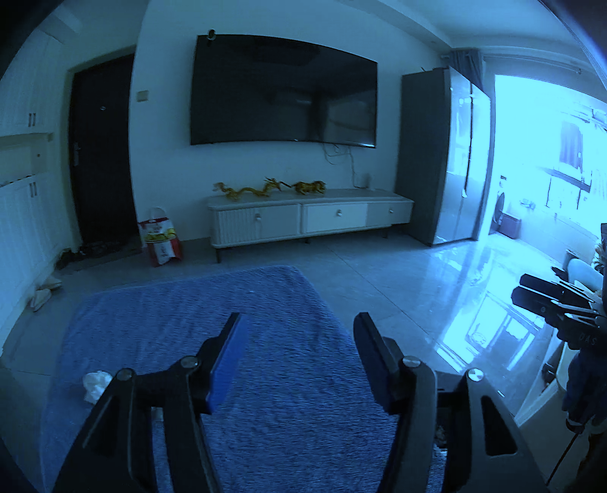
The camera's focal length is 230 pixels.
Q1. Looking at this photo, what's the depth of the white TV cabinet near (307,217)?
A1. ~5.5 feet

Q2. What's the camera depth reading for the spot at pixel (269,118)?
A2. ~4.8 feet

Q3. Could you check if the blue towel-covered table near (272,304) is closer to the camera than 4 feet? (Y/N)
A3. Y

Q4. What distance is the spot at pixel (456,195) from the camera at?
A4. ~5.9 feet

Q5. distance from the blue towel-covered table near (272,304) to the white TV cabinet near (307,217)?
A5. ~4.2 feet

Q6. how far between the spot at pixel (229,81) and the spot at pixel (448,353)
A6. ~6.8 feet

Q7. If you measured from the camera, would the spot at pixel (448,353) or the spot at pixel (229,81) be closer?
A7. The spot at pixel (448,353)

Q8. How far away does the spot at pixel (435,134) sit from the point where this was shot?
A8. ~5.2 feet

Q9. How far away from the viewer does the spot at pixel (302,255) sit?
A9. ~5.5 feet

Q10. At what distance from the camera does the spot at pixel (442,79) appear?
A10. ~4.2 feet

